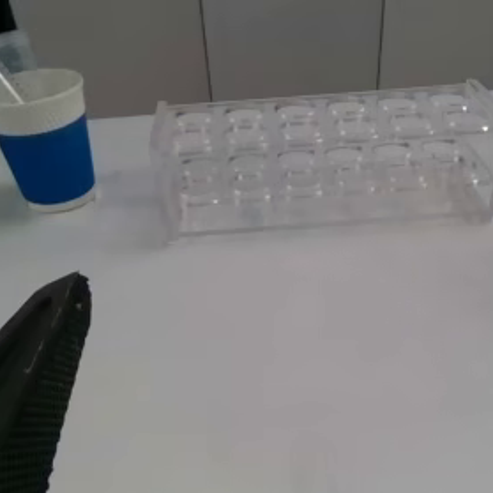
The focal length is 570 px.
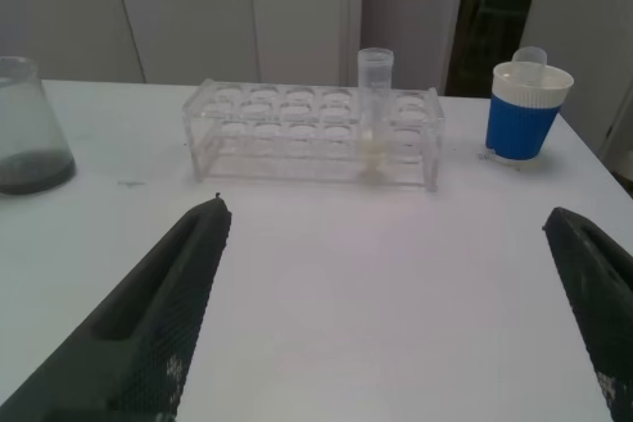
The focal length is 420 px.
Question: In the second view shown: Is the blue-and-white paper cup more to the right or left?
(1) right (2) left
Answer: (1) right

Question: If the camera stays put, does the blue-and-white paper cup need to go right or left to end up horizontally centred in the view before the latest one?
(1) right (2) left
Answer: (1) right

